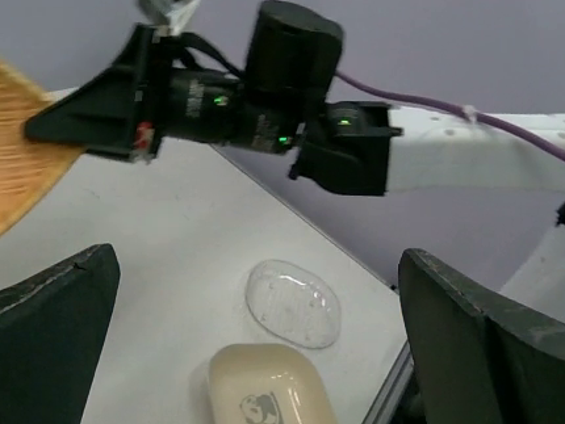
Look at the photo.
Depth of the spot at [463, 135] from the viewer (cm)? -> It's about 40.3 cm away.
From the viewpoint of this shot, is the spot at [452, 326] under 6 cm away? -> No
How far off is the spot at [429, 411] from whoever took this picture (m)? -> Approximately 0.122 m.
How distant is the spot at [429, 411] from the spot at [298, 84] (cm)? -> Best guess: 30.4 cm.
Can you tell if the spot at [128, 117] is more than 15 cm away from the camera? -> Yes
